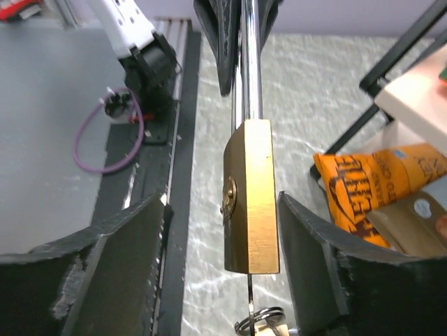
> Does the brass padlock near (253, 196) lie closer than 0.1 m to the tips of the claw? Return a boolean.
true
